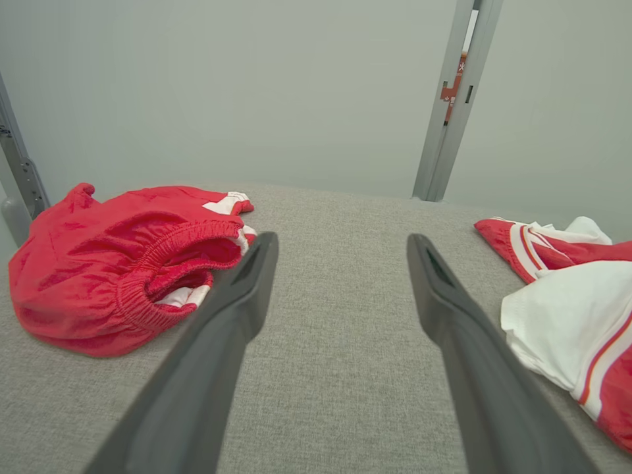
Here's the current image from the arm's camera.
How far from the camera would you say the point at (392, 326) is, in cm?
Looks like 24.4 centimeters.
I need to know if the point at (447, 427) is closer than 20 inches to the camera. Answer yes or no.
Yes.
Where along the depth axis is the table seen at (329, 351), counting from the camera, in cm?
About 22.5 centimeters from the camera.
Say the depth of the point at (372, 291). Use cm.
27.3 centimeters, roughly.
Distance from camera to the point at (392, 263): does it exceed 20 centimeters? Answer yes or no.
Yes.
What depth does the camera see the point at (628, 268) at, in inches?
It's roughly 9.0 inches from the lens.
